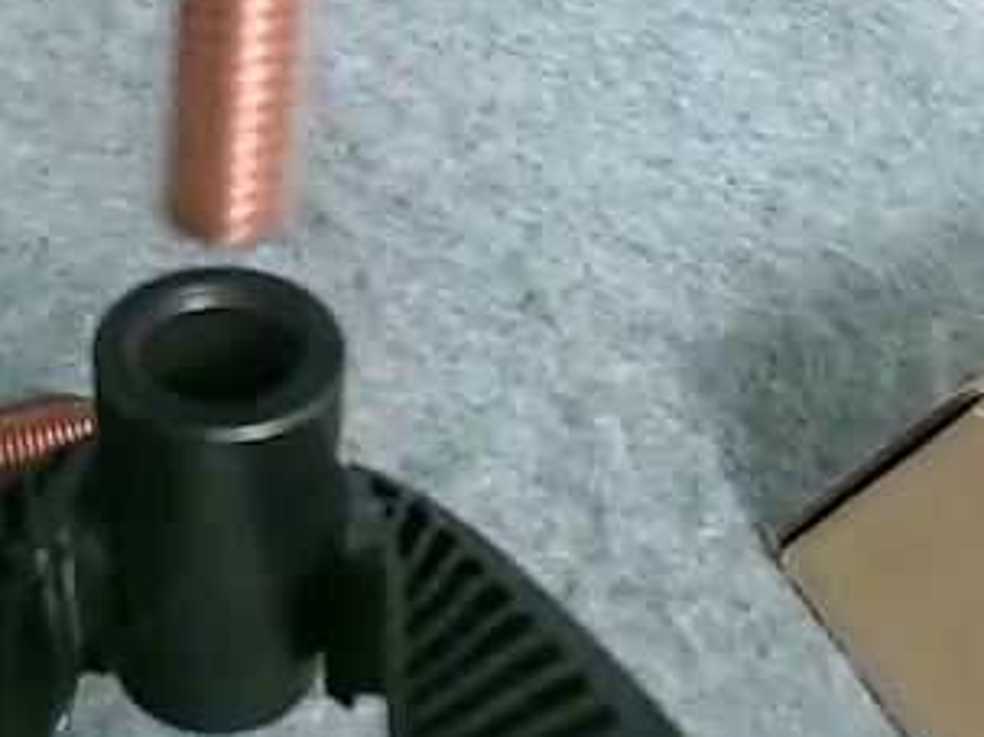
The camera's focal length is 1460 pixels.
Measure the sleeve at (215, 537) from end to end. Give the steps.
Physical span: about 3.9 cm
Endpoints: (215, 267), (215, 735)
Span in pixels = 735 - 267 = 468 px
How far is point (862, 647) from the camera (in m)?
0.231
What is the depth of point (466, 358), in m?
0.245
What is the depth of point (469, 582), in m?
0.109
